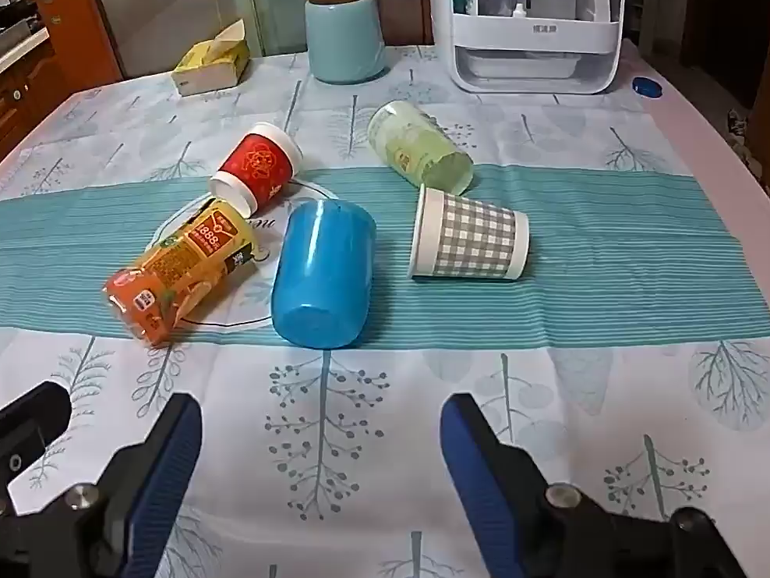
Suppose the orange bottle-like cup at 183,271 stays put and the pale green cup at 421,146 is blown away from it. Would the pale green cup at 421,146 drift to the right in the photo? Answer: yes
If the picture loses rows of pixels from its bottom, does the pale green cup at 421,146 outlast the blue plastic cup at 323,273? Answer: yes
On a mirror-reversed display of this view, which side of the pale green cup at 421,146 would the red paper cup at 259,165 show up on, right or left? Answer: right
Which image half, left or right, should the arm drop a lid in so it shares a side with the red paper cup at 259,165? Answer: left
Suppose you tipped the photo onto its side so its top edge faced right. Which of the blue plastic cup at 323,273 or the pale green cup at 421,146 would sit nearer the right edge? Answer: the pale green cup
